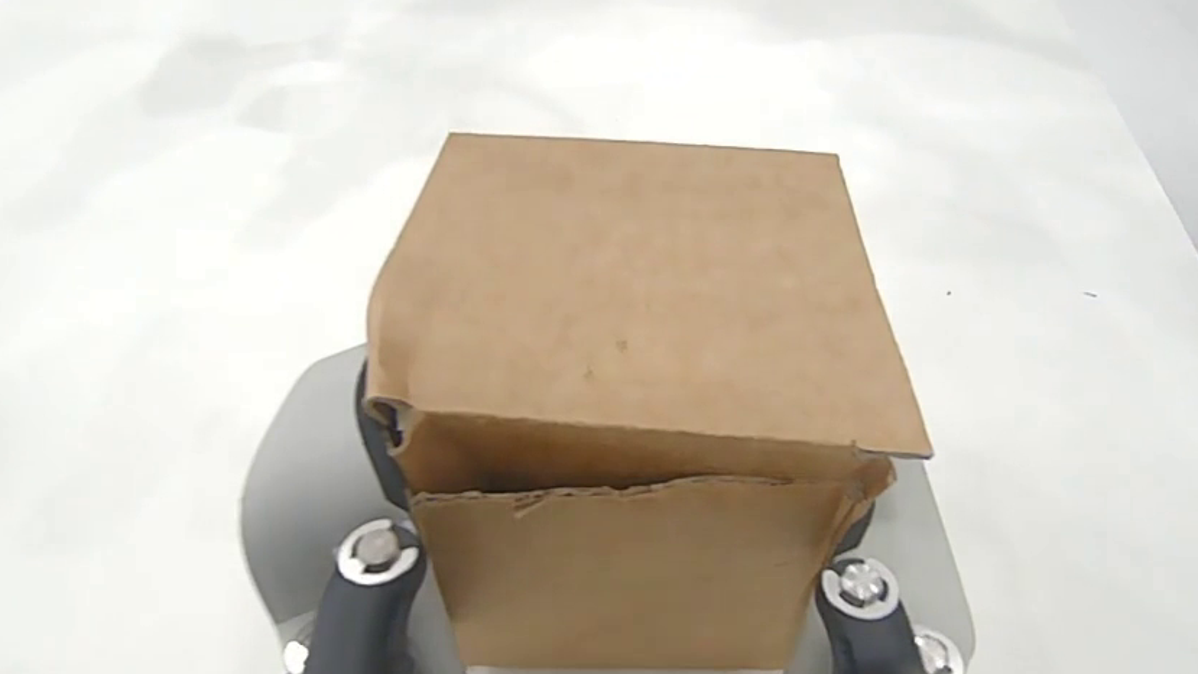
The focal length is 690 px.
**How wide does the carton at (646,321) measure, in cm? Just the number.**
7.7

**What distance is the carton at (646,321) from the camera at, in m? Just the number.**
0.107

